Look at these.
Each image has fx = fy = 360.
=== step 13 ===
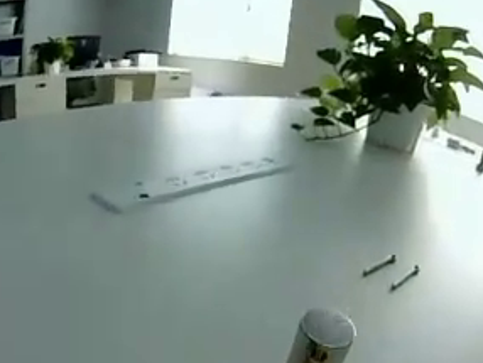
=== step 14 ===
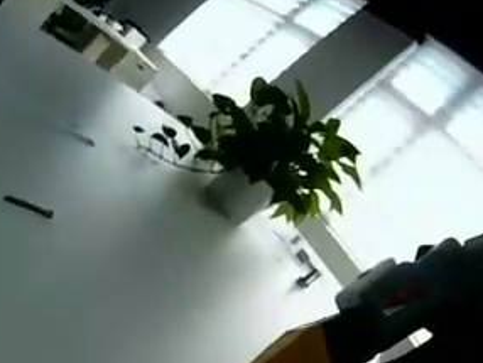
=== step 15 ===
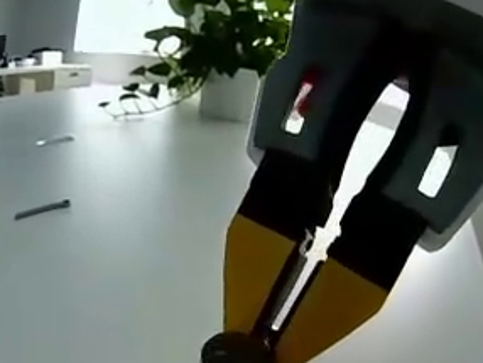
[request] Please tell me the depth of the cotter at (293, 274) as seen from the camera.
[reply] 10.3 cm
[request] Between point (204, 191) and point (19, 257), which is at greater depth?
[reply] point (204, 191)
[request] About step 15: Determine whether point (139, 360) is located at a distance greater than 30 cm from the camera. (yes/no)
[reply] no
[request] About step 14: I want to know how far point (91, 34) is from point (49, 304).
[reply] 396.8 cm
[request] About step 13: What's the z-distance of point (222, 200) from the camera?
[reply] 36.3 cm
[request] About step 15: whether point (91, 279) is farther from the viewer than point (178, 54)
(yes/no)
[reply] no
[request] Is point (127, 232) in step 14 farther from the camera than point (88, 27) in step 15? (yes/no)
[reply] no
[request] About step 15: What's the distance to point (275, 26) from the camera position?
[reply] 75.7 cm
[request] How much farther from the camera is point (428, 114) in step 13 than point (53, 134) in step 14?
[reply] 30.0 cm
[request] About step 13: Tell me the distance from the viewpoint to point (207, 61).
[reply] 369.7 cm
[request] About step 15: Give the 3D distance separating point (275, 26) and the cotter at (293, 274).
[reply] 76.1 cm
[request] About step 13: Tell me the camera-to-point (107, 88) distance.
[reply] 368.7 cm
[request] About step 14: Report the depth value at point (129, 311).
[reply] 28.9 cm
